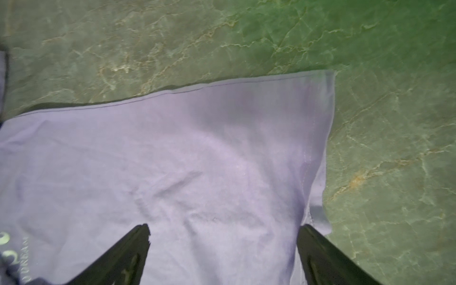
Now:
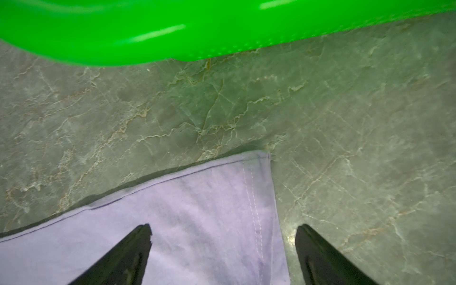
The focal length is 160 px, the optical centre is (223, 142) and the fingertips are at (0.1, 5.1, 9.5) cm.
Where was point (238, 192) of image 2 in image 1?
[298, 105]
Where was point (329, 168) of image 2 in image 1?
[379, 101]
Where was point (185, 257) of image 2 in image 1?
[241, 149]
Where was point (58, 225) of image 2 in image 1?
[139, 103]
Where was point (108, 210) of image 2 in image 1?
[187, 96]
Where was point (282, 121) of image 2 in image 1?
[349, 53]
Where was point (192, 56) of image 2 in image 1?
out of view
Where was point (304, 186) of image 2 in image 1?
[354, 112]
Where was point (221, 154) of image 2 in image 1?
[290, 71]
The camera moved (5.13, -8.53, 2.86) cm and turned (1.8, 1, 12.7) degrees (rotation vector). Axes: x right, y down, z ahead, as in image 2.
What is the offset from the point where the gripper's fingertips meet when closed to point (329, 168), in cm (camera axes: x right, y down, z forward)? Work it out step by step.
Same point in image 1: (379, 101)
Lens distortion: small
Corrected for the turn = (379, 101) rotated by (-1.8, -1, -12.7) degrees = (360, 75)
Parallax in y = 75 - 168 = -93 px
Pixels from centre = 75 - 142 = -67 px
Depth = (focal length * move down - pixels from centre * move ahead) / parallax = (160 * (-8.53) - (-67) * 2.86) / (-93) = (-1364.8 - (-191.62)) / (-93) = -1173.18 / (-93) = 12.6 cm
Right of the camera = (x - centre x) * depth / focal length = (329 - 223) * 12.6 / 160 = 8.3 cm
Down from the camera = (y - centre y) * depth / focal length = (168 - 142) * 12.6 / 160 = 2.0 cm
From the fingertips = (right, down, depth) - fingertips = (8.3, 2.0, 12.6) - (0.1, 5.1, 9.5) = (8.2, -3.1, 3.1) cm
Between the fingers? no
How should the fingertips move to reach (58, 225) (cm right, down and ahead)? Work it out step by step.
Same point in image 1: (139, 103)
Lens distortion: small, but non-square pixels can throw off triangulation
Estimated depth: about 15.3 cm
Right of the camera: about -15.9 cm
Down from the camera: about 7.4 cm
From the fingertips = (right, down, depth) - fingertips = (-15.9, 7.4, 15.3) - (0.1, 5.1, 9.5) = (-16.0, 2.3, 5.8) cm
Between the fingers? no
